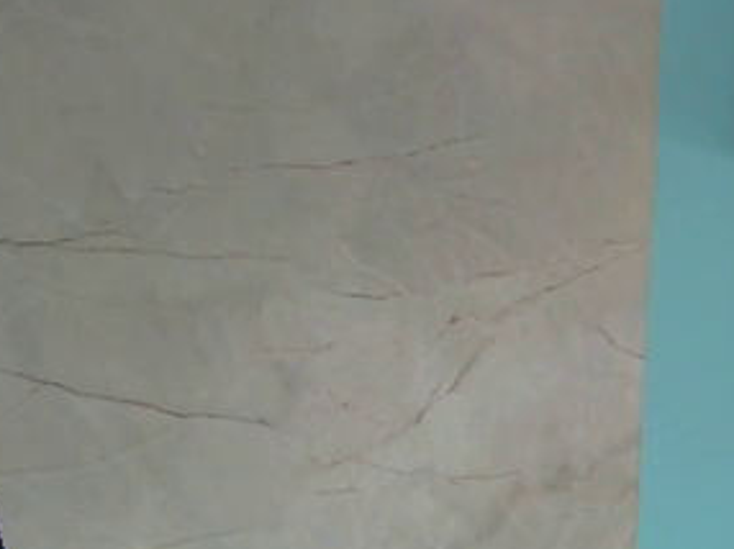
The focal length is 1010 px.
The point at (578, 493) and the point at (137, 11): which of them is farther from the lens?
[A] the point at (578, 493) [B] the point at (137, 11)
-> A
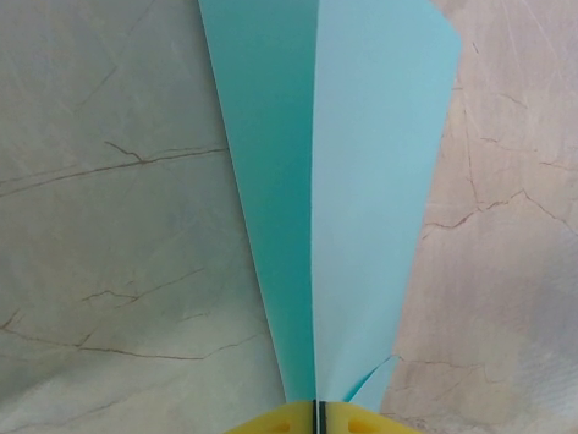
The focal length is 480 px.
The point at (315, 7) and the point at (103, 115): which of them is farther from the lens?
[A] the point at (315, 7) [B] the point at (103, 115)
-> A
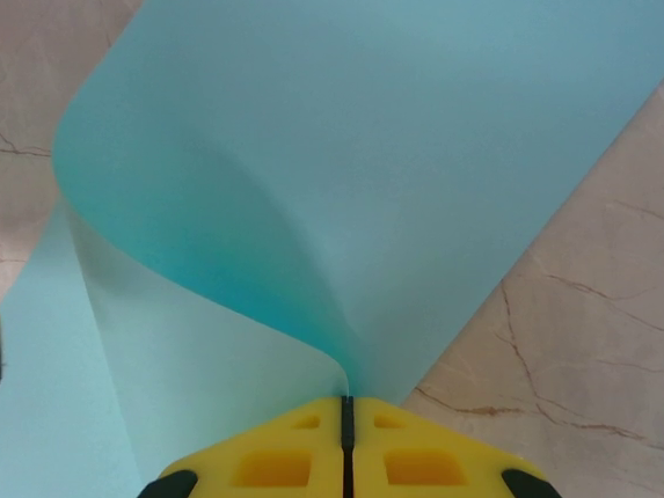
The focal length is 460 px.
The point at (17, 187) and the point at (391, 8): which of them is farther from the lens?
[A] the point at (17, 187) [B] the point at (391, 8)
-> A
